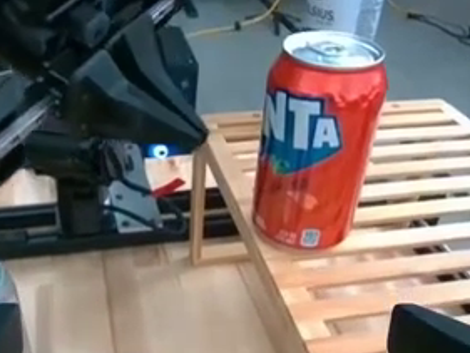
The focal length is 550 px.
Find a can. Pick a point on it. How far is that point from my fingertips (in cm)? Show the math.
Where the fingertips would meet: at (223, 333), depth ≈ 10.9 cm
Can: at (326, 87), depth ≈ 28.9 cm
Forward = object depth − fingertip depth = 28.9 − 10.9 = 18.0 cm
Right of the fingertips ≈ 7.2 cm
Down from the fingertips ≈ -9.9 cm
Straight-line distance = √(forward² + right² + down²) = √(18.0² + 7.2² + (-9.9)²) = 21.8 cm
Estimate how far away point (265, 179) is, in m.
0.342
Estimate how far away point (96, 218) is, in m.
0.594
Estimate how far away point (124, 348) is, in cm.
50.1
